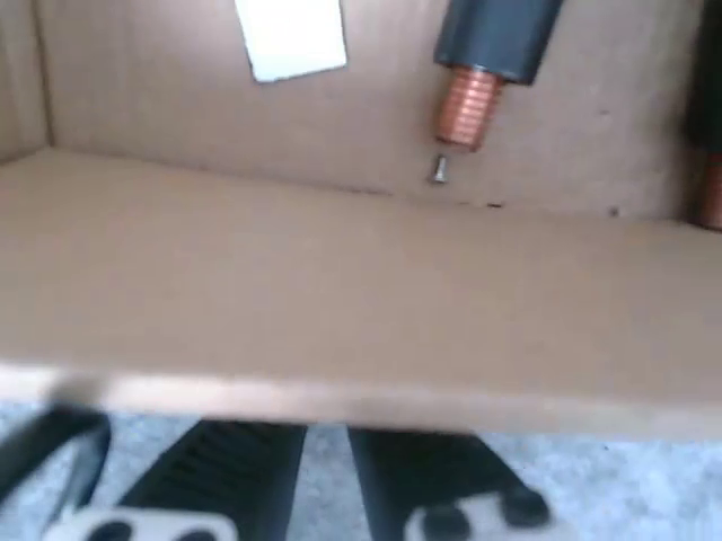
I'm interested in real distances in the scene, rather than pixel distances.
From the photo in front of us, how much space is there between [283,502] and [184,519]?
0.025 metres

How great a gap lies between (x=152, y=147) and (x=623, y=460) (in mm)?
142

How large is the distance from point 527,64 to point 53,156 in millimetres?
84

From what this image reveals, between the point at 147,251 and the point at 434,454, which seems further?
the point at 434,454

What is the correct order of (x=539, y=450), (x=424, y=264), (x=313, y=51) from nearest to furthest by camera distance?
(x=424, y=264), (x=313, y=51), (x=539, y=450)

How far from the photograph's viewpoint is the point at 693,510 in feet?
0.491

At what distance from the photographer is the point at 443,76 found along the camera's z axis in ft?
0.320

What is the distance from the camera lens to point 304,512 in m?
0.139

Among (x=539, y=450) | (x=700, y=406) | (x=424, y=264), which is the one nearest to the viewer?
(x=700, y=406)

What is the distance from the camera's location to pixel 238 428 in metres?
0.097

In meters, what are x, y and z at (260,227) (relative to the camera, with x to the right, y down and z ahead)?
(-0.014, -0.006, 0.074)

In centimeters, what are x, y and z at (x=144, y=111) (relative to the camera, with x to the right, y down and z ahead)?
(-4.0, -3.0, 9.6)

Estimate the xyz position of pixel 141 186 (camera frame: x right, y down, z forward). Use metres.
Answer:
(-0.036, -0.014, 0.084)

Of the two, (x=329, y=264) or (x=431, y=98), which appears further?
(x=431, y=98)

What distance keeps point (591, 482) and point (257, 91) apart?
133 millimetres

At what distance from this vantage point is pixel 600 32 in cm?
9.7

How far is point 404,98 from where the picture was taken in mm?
99

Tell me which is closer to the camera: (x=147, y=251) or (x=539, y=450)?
(x=147, y=251)

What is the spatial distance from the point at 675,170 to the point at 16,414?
0.519ft

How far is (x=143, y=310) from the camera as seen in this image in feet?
0.158

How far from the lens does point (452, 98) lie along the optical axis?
9.0 cm

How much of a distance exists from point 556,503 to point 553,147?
0.329ft

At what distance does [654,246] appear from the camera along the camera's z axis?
0.091m
